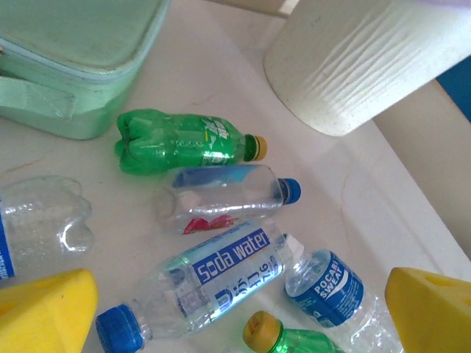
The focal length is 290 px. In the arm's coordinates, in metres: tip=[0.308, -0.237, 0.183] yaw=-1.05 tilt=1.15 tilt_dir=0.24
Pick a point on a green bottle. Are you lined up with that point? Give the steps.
Green bottle: pixel (160, 141)
Where the gripper would land if lowered straight down: (139, 331)
Offset right in the picture ≈ -0.012 m, ignoring height (the point only appears right of the landing spot because of the viewpoint)
Offset up in the picture ≈ 0.144 m
Picture right, in the arm's axes = (cos(yaw), sin(yaw)) = (cos(-1.05), sin(-1.05)) = (0.498, -0.867)
Picture up, in the arm's axes = (-sin(yaw), cos(yaw)) = (0.867, 0.498)
Move = offset right × picture right + offset up × picture up = -0.012 × (0.498, -0.867) + 0.144 × (0.867, 0.498) = (0.119, 0.082) m
New position = tip + move = (0.308, -0.237) + (0.119, 0.082) = (0.427, -0.155) m
Length of the move = √(0.119² + 0.082²) = 0.145 m
Lined up (within 0.02 m)? 0.145 ≥ 0.02, so no
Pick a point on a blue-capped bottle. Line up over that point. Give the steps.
Blue-capped bottle: pixel (192, 288)
Where the gripper would land if lowered straight down: (139, 331)
Offset right in the picture ≈ 0.029 m
Offset up in the picture ≈ 0.027 m
Picture right, in the arm's axes = (cos(yaw), sin(yaw)) = (cos(-1.05), sin(-1.05)) = (0.498, -0.867)
Picture up, in the arm's axes = (-sin(yaw), cos(yaw)) = (0.867, 0.498)
Move = offset right × picture right + offset up × picture up = 0.029 × (0.498, -0.867) + 0.027 × (0.867, 0.498) = (0.038, -0.012) m
New position = tip + move = (0.308, -0.237) + (0.038, -0.012) = (0.346, -0.249) m
Length of the move = √(0.038² + (-0.012)²) = 0.040 m
Lined up before the move (within 0.02 m)? 0.040 ≥ 0.02, so no
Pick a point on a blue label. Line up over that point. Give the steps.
Blue label: pixel (334, 298)
Where the gripper would land if lowered straight down: (139, 331)
Offset right in the picture ≈ 0.167 m
Offset up in the picture ≈ 0.036 m
Picture right, in the arm's axes = (cos(yaw), sin(yaw)) = (cos(-1.05), sin(-1.05)) = (0.498, -0.867)
Picture up, in the arm's axes = (-sin(yaw), cos(yaw)) = (0.867, 0.498)
Move = offset right × picture right + offset up × picture up = 0.167 × (0.498, -0.867) + 0.036 × (0.867, 0.498) = (0.114, -0.127) m
New position = tip + move = (0.308, -0.237) + (0.114, -0.127) = (0.422, -0.364) m
Length of the move = √(0.114² + (-0.127)²) = 0.171 m
Lined up before the move (within 0.02 m)? 0.171 ≥ 0.02, so no
